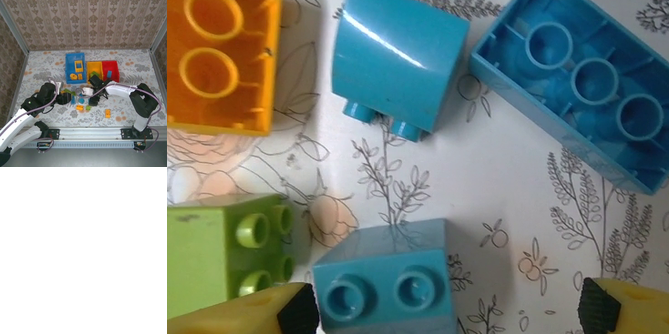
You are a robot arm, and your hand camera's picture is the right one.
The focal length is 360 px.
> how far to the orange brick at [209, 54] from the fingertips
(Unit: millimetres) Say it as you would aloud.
ninety-one millimetres
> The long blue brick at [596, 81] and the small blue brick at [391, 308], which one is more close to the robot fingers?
the small blue brick
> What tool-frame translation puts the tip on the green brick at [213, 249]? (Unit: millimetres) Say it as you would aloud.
left by sixty millimetres, up by fourteen millimetres and forward by three millimetres
